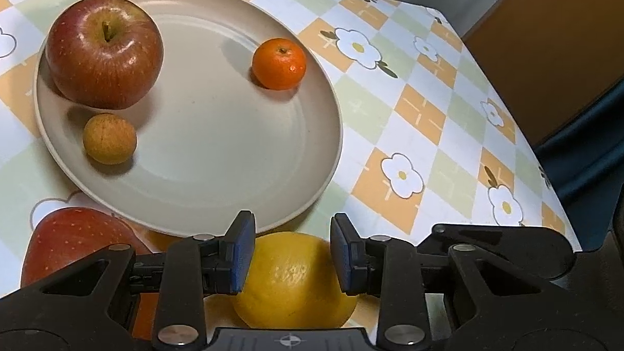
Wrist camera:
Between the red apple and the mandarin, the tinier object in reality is the mandarin.
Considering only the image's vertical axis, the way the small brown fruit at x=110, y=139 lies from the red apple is down.
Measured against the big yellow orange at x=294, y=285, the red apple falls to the left in the image.
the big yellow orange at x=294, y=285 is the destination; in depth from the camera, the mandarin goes closer
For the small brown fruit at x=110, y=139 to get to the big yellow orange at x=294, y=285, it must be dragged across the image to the right.
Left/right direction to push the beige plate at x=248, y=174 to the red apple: left.
